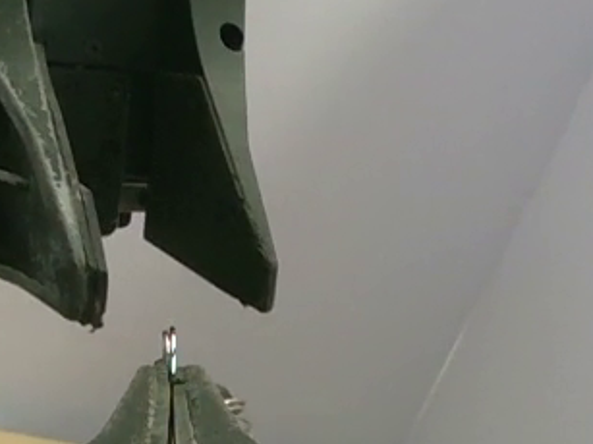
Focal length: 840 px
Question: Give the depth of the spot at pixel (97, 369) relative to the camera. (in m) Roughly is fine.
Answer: Approximately 0.79 m.

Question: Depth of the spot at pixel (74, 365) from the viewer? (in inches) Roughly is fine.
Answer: Depth: 30 in.

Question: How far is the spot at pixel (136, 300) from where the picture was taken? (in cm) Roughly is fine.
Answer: Its depth is about 79 cm.

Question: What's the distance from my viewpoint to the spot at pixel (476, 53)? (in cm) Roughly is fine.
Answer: About 92 cm from the camera.

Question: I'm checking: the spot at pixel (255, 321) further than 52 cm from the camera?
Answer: Yes

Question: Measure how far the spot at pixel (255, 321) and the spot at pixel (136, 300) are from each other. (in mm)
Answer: About 140 mm.

